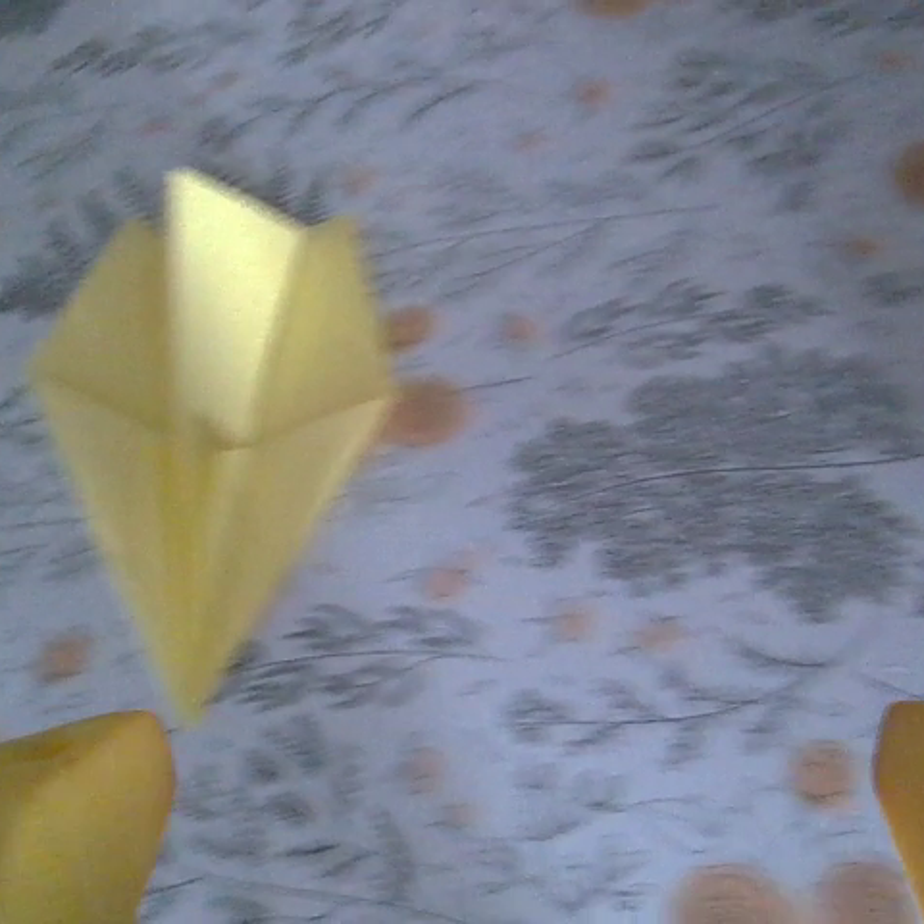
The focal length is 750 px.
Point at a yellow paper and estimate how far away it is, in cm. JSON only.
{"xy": [212, 370], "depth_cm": 28.6}
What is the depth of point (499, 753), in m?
0.246
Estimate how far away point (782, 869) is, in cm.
23.0
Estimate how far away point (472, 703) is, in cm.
25.3
